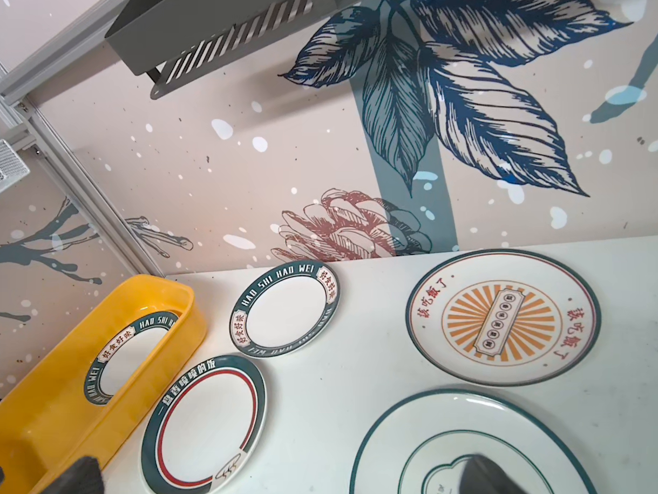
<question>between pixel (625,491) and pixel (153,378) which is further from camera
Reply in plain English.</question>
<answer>The more distant is pixel (153,378).</answer>
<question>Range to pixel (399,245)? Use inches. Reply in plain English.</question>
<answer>About 22.4 in from the camera.</answer>
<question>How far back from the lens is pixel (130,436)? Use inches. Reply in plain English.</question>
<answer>Close to 18.3 in.</answer>
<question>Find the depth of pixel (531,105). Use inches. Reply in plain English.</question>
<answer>Looks like 16.6 in.</answer>
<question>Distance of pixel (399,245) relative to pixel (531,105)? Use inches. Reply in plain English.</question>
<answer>9.0 in or so.</answer>
